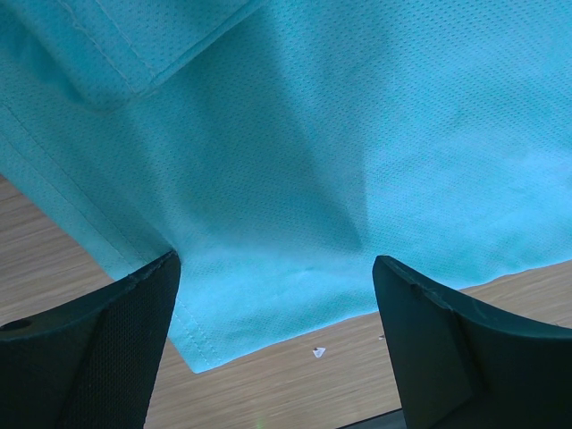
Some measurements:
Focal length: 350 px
farther target (point 130,285, point 450,111): Point 450,111.
farther target (point 125,318, point 315,365): Point 315,365.
farther target (point 398,311, point 548,208): Point 548,208.
